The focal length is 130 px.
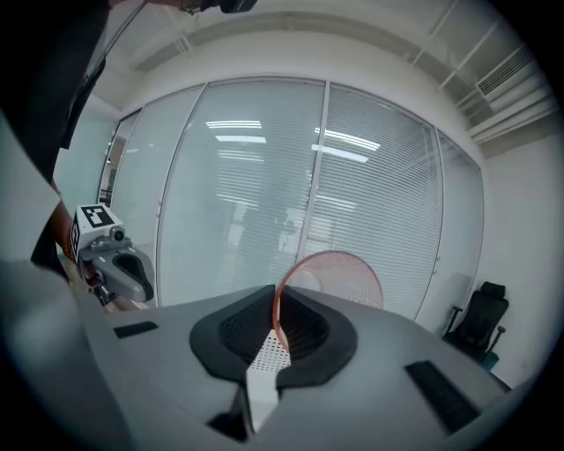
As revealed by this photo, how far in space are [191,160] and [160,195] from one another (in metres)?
0.39

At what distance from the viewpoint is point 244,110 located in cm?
80.3

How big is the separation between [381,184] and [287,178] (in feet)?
1.98

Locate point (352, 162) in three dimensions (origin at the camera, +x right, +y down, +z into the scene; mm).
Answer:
(451, -377, 737)

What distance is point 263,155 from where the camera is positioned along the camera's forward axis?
0.79 meters

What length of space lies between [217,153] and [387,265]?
1379 millimetres

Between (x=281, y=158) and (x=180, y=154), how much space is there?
82.2 centimetres

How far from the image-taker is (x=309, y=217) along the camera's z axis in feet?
2.50

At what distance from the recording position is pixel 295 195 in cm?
77.4

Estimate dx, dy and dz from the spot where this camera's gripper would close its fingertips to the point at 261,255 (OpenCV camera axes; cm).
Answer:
(-11.5, 14.7, 68.8)

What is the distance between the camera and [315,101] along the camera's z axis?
2.479 ft

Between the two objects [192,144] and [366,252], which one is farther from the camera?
[192,144]

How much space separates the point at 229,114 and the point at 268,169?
585 mm

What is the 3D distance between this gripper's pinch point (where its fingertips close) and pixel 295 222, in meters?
0.68

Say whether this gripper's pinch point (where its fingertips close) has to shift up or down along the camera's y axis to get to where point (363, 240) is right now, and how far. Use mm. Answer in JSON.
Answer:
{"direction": "down", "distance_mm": 60}

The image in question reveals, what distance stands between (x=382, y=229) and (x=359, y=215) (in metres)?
0.19

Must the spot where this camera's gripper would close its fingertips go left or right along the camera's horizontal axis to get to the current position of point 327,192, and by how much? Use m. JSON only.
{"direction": "right", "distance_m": 0.280}

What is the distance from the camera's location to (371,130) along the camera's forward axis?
71.9 centimetres

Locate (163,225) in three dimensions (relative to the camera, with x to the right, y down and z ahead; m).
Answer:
(-0.917, 0.021, 0.836)

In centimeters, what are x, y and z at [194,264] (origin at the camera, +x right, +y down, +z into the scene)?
(-61.3, 29.9, 81.7)

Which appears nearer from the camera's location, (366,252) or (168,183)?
(366,252)

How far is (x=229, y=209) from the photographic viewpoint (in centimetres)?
81.0

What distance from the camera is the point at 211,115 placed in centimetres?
82.7

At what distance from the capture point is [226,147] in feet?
2.67
